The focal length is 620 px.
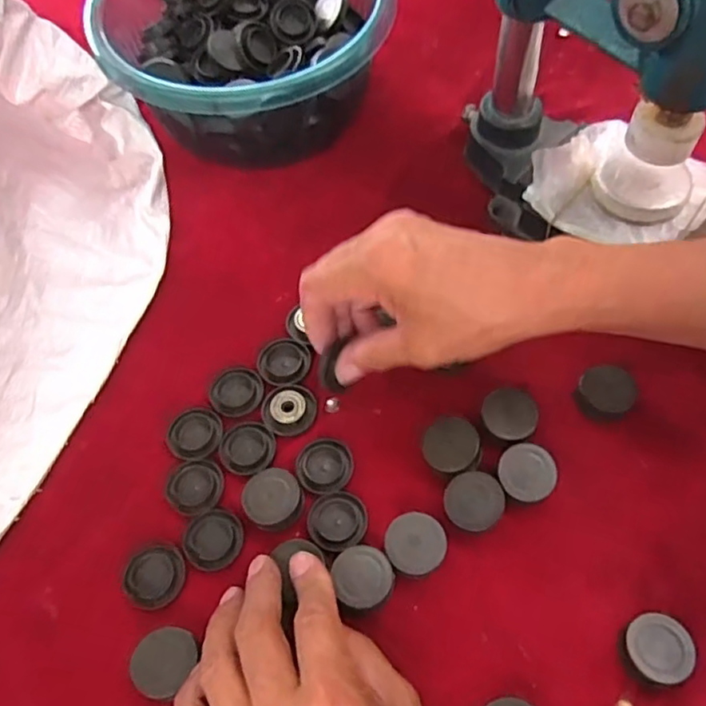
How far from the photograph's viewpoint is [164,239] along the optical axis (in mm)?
449

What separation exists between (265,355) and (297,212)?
4.98 inches

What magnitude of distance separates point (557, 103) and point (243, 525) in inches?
15.99

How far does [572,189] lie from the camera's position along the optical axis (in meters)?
0.415

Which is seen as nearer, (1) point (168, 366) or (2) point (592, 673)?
(2) point (592, 673)

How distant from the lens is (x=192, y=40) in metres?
0.495

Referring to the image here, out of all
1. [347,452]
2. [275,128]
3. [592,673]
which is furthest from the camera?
[275,128]

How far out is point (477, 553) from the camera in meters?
0.335

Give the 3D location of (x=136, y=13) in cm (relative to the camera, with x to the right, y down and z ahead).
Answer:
(-16.9, -26.4, 51.5)

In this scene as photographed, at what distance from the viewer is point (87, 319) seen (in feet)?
1.363

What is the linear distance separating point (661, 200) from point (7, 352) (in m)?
0.426

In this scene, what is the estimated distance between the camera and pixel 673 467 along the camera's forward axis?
347mm

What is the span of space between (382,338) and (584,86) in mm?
323

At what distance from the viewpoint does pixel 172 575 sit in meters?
0.340

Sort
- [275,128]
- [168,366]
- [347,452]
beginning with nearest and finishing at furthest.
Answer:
[347,452]
[168,366]
[275,128]

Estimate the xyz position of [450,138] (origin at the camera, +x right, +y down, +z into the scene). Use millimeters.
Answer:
(77, -164, 492)

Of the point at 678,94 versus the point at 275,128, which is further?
the point at 275,128

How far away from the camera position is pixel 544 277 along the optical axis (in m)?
0.298

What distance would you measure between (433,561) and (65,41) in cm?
39.7

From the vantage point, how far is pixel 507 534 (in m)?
0.338

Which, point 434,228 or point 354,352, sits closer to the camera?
point 434,228

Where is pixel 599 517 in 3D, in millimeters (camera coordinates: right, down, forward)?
(139, 94, 338)

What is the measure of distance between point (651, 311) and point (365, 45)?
0.266 meters
